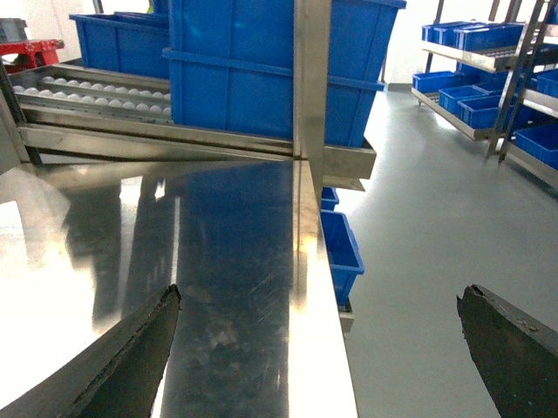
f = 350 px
Query: Guess how far the spot at pixel (136, 335) is from the lens.
Result: Approx. 8.0 centimetres.
Query: How far does the spot at pixel (304, 173) lie from the point of view of this shot?
Result: Approx. 70.2 centimetres.
Query: what's the real distance the spot at pixel (268, 245) to the spot at pixel (136, 335)
Result: Approx. 40.9 centimetres.
Query: how far away is the spot at pixel (494, 320) from the spot at pixel (265, 321)
Result: Approx. 30.5 centimetres.
